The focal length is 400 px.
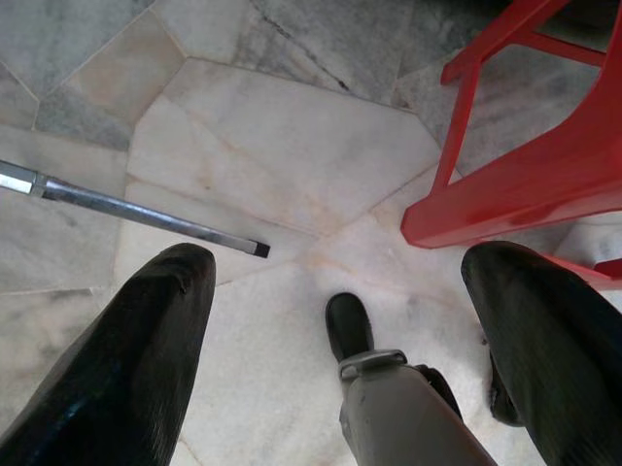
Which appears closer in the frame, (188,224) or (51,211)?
(188,224)

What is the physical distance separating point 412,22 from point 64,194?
60.6 centimetres

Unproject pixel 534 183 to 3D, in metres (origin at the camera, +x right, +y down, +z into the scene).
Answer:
(0.192, -0.043, 0.347)

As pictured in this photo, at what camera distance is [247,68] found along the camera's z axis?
0.677 meters

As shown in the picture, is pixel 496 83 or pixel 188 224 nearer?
pixel 188 224

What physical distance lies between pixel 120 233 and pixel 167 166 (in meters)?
0.136

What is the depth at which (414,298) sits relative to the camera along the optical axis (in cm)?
65.7

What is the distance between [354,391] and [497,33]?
1.652 feet

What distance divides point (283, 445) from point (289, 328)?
0.186 m

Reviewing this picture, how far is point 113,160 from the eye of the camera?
26.06 inches

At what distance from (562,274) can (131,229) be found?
2.217ft

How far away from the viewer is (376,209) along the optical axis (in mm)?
664

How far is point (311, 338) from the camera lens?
64.9 cm

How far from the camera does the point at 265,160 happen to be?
66.6 cm

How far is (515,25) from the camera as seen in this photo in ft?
1.641

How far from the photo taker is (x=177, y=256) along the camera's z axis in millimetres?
86

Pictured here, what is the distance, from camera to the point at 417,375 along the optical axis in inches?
11.57

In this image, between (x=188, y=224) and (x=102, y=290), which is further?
(x=102, y=290)

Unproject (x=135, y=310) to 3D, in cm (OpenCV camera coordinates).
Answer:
(-3.0, 1.3, 6.6)

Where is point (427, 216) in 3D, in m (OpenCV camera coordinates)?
(0.161, -0.021, 0.572)

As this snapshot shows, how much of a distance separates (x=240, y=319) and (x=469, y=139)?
1.612ft
